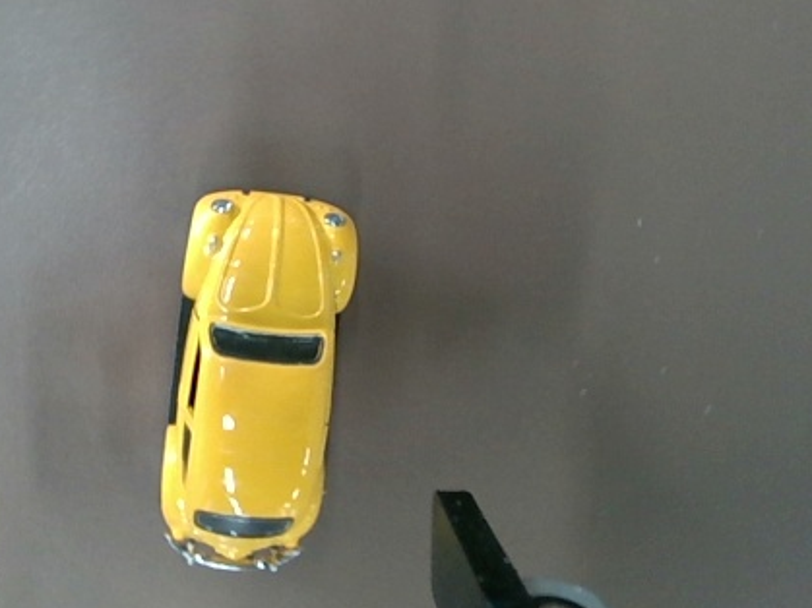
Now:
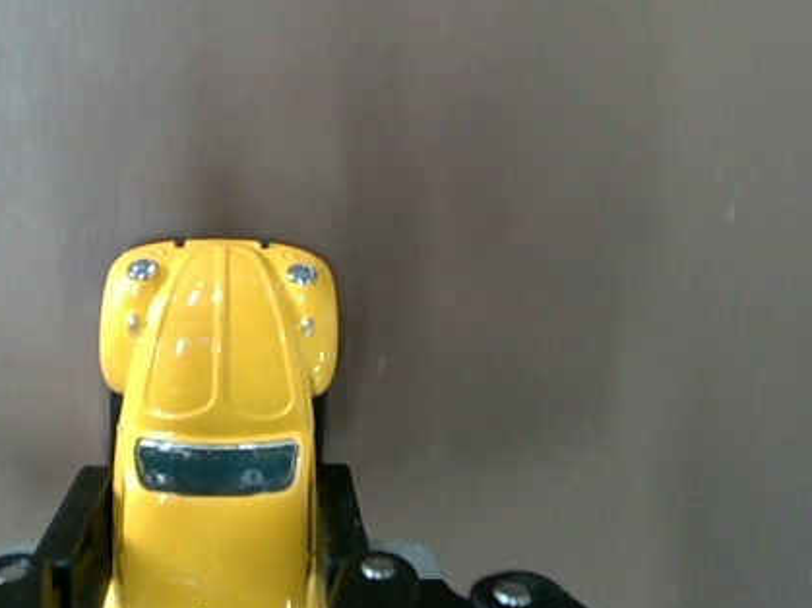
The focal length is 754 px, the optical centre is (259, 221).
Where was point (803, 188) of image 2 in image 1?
[634, 380]
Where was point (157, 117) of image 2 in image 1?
[175, 313]
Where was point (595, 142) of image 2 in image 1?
[485, 342]
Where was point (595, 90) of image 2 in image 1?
[487, 306]
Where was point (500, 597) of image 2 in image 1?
on the gripper
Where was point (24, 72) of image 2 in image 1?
[83, 278]
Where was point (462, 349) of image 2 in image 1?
[383, 484]
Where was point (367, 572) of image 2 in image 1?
on the gripper
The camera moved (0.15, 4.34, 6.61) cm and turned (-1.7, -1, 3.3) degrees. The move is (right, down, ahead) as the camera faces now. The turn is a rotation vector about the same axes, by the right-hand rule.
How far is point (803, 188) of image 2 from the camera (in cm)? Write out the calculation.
Same point in image 1: (634, 380)
Lens distortion: small
With the camera's turn undone = (634, 380) rotated by (1.7, 1, -3.3) degrees = (656, 336)
Disparity in y = 336 - 188 = 148 px
Pixels from centre = 336 - 221 = 115 px
Depth = (focal length · move down - pixels from centre · move ahead) / disparity = (754 · 4.34 - 115 · 6.61) / 148 = (3272.36 - 760.15) / 148 = 2512.21 / 148 = 17.0 cm
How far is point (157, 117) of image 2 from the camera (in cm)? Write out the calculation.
Same point in image 1: (175, 313)
Lens distortion: small
With the camera's turn undone = (175, 313) rotated by (1.7, 1, -3.3) degrees = (193, 295)
Disparity in y = 295 - 117 = 178 px
Pixels from centre = 295 - 221 = 74 px
Depth = (focal length · move down - pixels from centre · move ahead) / disparity = (754 · 4.34 - 74 · 6.61) / 178 = (3272.36 - 489.14) / 178 = 2783.22 / 178 = 15.6 cm
